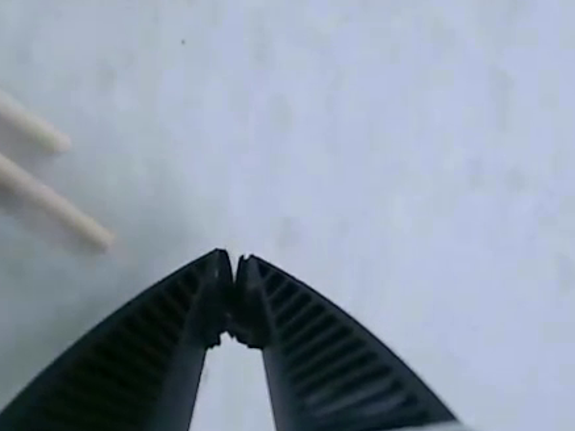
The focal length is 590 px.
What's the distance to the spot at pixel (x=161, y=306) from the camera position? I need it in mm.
around 116 millimeters

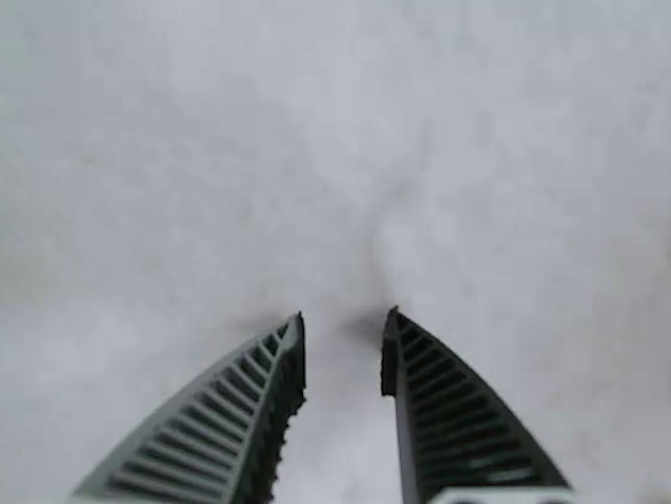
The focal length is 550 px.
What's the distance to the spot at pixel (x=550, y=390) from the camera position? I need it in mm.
around 133 millimeters

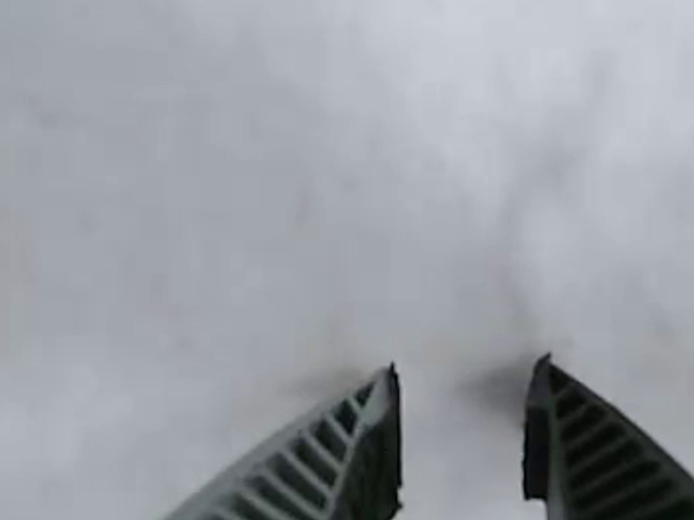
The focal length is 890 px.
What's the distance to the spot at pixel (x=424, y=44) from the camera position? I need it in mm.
around 115 millimeters

